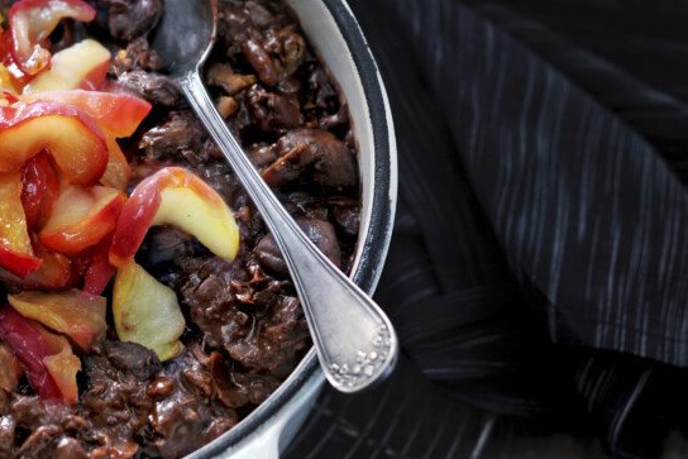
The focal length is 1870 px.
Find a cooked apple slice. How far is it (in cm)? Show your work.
Location: (176, 211)
Opposite edges: (122, 214), (233, 214)
Size in the image = 233 - 122 = 111 px
Physical size: about 4.1 cm
Depth = focal length * physical size / size in the image = 1870 * 4.1 / 111 = 69.1 cm
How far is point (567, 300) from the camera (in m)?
0.803
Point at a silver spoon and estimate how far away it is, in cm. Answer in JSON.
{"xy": [310, 269], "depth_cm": 66.9}
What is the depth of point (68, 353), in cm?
67.9
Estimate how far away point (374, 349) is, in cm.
65.0
